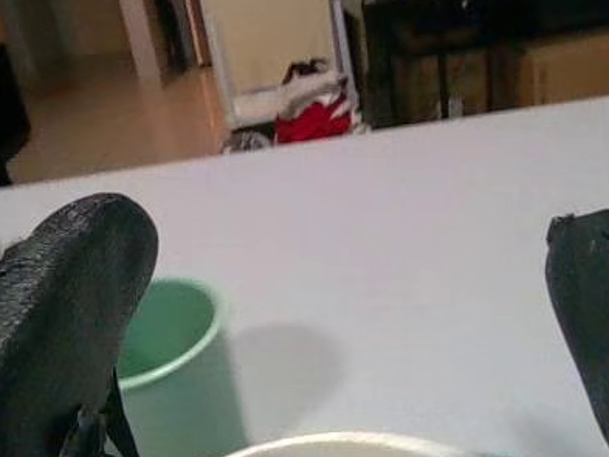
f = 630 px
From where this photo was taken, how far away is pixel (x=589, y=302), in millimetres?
approximately 88 millimetres
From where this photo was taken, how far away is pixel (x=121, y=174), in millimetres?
approximately 738 millimetres
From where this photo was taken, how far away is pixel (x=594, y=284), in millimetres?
approximately 87 millimetres
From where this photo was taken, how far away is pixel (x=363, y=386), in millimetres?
approximately 351 millimetres
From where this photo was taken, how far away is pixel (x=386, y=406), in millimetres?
approximately 336 millimetres
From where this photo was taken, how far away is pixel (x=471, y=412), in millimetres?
approximately 322 millimetres
